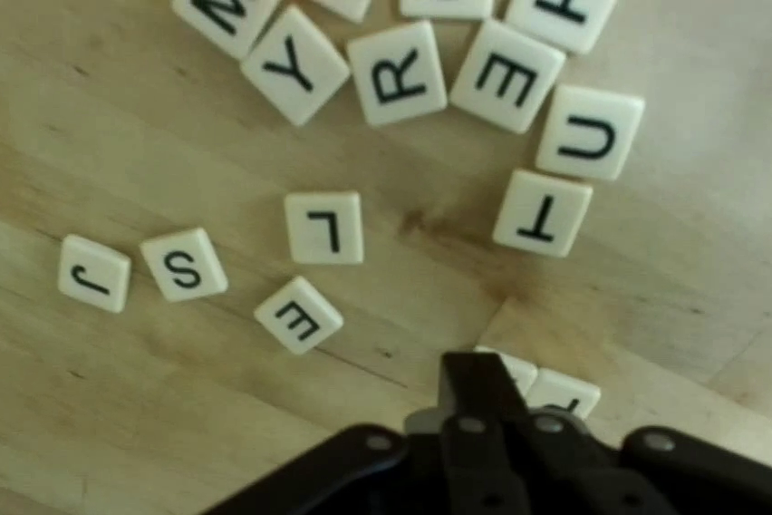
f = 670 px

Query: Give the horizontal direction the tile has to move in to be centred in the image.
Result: Left
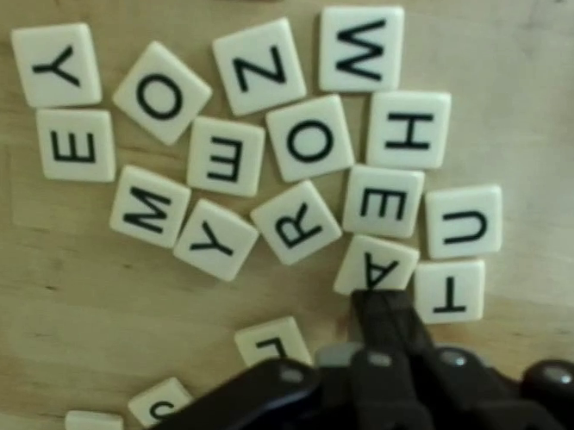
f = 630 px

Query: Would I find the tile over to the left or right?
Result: Left
